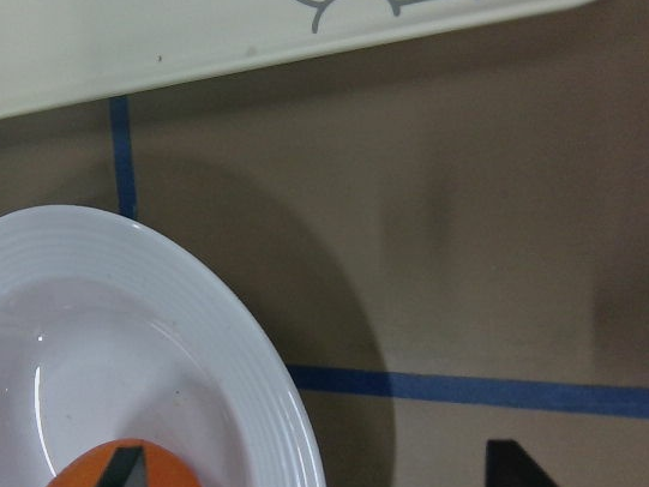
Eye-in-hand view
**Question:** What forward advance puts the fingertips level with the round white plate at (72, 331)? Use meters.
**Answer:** 0.094m

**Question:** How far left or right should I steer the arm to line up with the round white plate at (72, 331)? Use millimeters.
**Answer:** 102mm left

